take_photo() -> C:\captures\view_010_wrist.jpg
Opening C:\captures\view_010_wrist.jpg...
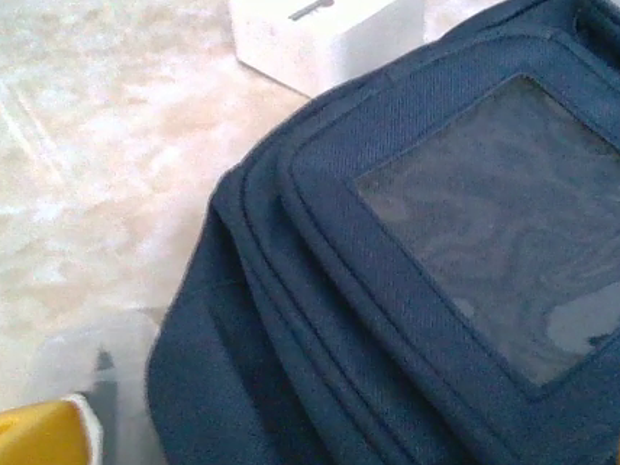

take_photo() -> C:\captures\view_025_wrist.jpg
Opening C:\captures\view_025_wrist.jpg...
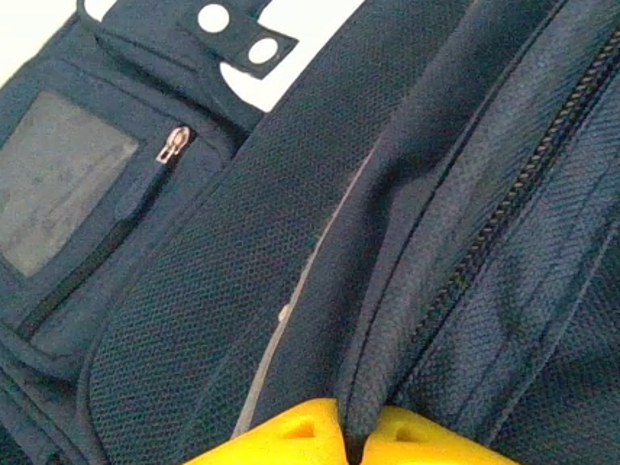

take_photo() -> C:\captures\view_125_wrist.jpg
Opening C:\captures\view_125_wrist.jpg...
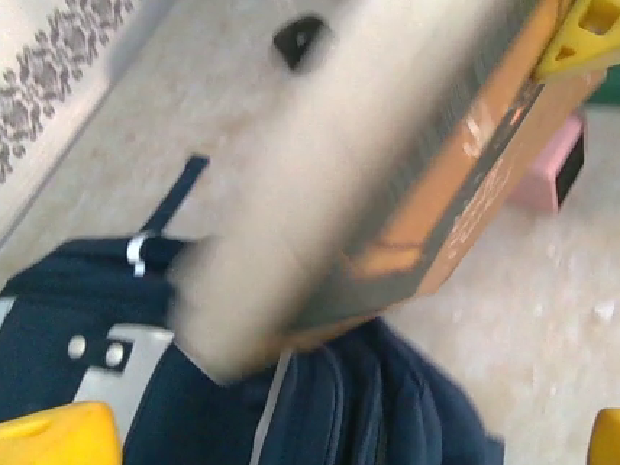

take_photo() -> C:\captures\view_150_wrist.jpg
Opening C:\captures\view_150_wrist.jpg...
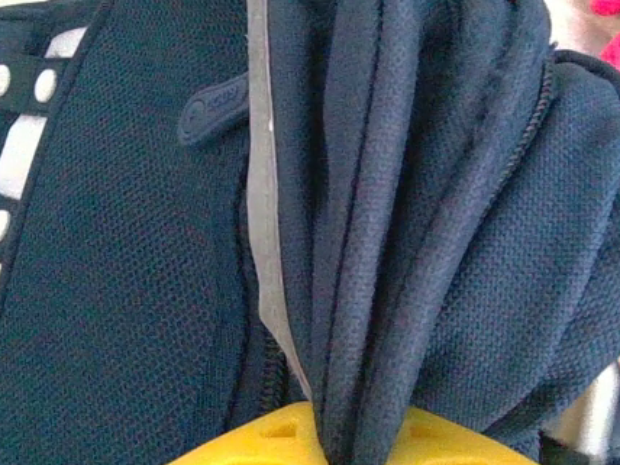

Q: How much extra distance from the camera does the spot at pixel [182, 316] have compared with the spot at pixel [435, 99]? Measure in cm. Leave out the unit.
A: 4.4
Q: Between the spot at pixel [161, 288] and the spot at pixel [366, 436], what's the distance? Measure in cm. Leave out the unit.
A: 7.2
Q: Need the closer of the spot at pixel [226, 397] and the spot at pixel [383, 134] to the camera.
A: spot at pixel [383, 134]
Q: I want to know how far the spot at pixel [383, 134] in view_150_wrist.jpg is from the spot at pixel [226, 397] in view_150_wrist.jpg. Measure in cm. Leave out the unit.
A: 6.9
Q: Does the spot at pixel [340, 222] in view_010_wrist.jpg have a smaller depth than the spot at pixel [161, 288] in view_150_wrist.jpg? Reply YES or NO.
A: NO
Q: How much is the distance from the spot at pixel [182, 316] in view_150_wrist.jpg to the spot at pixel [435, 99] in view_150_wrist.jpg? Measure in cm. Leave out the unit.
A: 7.4
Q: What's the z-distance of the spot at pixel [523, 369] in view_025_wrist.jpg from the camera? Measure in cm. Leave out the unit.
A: 9.4
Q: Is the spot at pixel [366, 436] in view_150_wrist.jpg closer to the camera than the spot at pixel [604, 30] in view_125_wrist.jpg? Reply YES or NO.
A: YES
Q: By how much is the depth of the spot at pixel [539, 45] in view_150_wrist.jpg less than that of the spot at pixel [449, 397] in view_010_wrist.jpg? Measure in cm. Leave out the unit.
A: 4.9
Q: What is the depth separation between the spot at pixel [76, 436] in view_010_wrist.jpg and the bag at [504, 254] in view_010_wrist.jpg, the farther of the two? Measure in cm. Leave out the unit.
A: 6.1
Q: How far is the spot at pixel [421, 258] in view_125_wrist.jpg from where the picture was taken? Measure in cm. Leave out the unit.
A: 20.1
